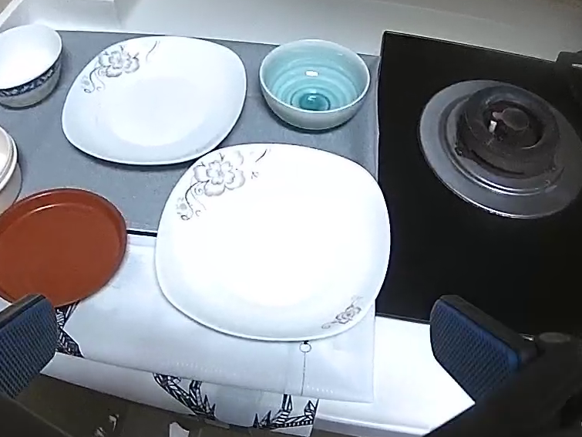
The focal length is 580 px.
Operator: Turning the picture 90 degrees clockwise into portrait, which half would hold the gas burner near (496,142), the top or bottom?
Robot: bottom
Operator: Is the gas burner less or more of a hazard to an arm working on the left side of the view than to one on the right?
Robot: less
